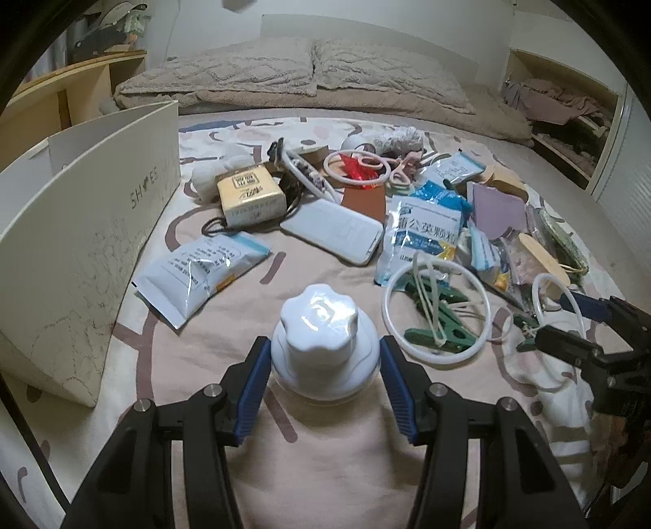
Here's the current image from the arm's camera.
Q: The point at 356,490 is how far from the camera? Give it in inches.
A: 3.4 inches
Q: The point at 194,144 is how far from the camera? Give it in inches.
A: 13.6 inches
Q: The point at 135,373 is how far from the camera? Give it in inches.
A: 4.4 inches
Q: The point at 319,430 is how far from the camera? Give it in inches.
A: 4.3 inches
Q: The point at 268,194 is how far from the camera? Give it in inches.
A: 7.6 inches
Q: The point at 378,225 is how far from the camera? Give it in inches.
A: 7.3 inches
